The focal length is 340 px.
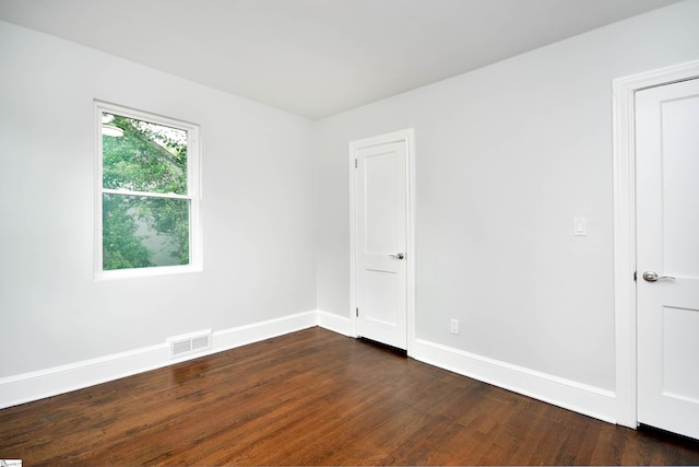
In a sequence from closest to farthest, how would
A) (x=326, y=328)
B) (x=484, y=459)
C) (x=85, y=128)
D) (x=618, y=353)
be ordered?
(x=484, y=459) → (x=618, y=353) → (x=85, y=128) → (x=326, y=328)

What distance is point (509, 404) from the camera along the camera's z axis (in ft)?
8.46

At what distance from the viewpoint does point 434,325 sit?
3363mm

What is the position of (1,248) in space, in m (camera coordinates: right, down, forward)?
(-2.53, 0.11, 2.46)

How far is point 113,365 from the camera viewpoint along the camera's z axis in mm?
2930

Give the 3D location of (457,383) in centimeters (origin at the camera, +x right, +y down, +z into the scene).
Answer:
(93, 129, 293)

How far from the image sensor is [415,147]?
3.50m

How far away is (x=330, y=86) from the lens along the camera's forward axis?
11.4 feet

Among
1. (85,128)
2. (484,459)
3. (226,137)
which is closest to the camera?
(484,459)

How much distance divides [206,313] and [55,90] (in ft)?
7.59

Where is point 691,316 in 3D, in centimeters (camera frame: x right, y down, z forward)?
(214, 52, 212)

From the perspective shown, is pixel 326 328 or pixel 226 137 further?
pixel 326 328

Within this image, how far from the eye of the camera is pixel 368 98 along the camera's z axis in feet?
12.5

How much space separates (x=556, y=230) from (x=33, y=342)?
411 centimetres

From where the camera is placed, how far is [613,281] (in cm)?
238

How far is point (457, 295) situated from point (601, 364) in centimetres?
116

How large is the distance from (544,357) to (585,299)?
0.56 m

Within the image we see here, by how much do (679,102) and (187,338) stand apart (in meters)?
4.35

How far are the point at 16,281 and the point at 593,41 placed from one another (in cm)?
458

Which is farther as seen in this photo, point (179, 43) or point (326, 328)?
point (326, 328)

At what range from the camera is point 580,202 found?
8.25ft

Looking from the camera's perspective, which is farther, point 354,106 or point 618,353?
point 354,106

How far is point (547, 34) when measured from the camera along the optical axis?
2498 mm
